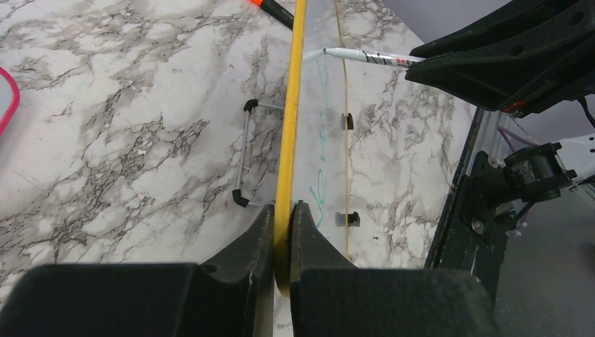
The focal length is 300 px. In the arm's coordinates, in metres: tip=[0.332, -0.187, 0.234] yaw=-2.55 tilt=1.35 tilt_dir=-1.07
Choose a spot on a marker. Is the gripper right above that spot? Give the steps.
Marker: at (385, 59)
Where the gripper would land: (212, 272)
Gap right in the picture ≈ 0.091 m
Gap up in the picture ≈ 0.150 m
Picture right, in the arm's axes = (cos(yaw), sin(yaw)) = (cos(-2.55), sin(-2.55)) = (-0.830, -0.558)
Picture up, in the arm's axes = (-sin(yaw), cos(yaw)) = (0.558, -0.830)
Move = gap right × picture right + gap up × picture up = 0.091 × (-0.830, -0.558) + 0.150 × (0.558, -0.830) = (0.008, -0.175) m
New position = tip + move = (0.332, -0.187) + (0.008, -0.175) = (0.340, -0.362) m
Length of the move = √(0.008² + (-0.175)²) = 0.175 m
Lined up (within 0.02 m)? 0.175 ≥ 0.02, so no
